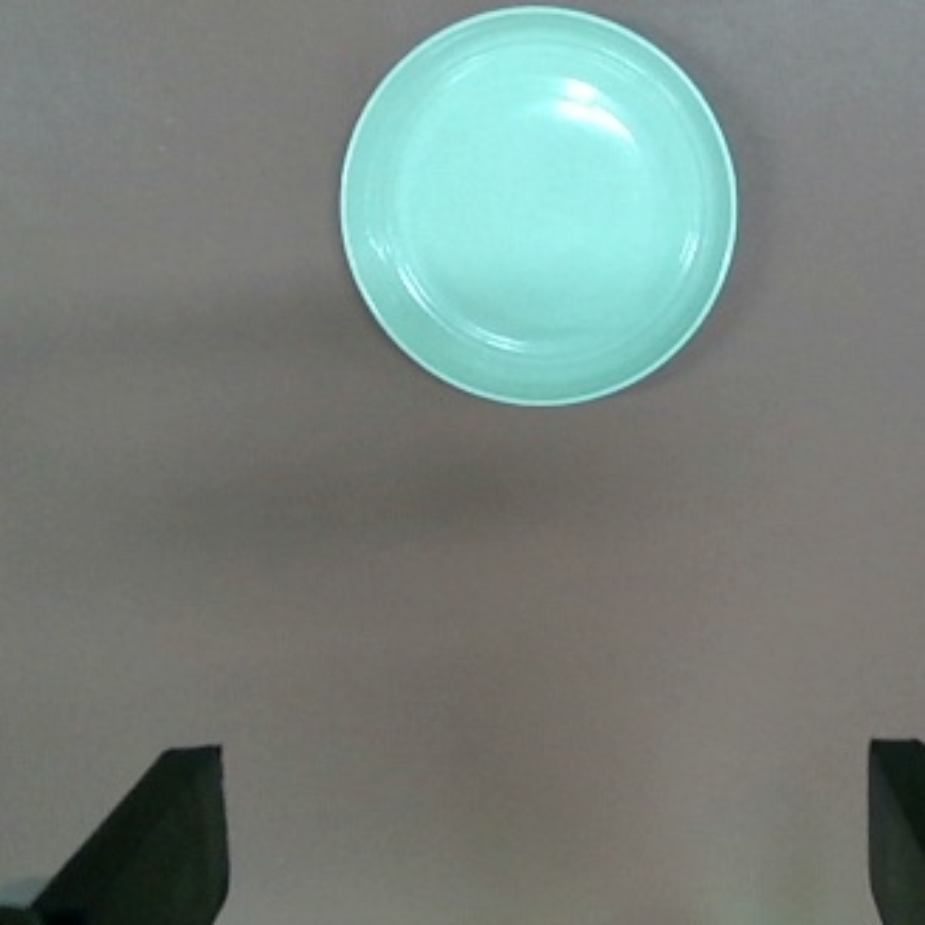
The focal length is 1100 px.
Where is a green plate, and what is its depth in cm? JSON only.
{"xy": [540, 184], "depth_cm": 56.2}
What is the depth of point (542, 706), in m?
0.628
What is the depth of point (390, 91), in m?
0.535
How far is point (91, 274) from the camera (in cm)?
57.9
